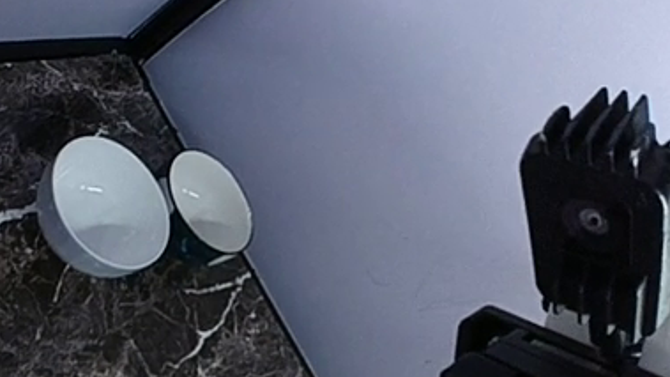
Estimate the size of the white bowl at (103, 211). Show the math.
Physical size ≈ 11.4 cm
Edge pixels: (68, 143), (132, 271)
Size in pixels = √((132 - 68)² + (271 - 143)²) = 143 px
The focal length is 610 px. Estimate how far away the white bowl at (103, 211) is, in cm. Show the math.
Distance = focal length × physical size / size in pixels = 610 × 11.4 / 143 = 48.6 cm
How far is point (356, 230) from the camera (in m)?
0.70
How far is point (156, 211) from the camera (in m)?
0.52
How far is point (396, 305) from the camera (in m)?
0.70
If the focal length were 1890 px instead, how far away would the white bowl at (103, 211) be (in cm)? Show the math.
Distance = focal length × physical size / size in pixels = 1890 × 11.4 / 143 = 150.7 cm
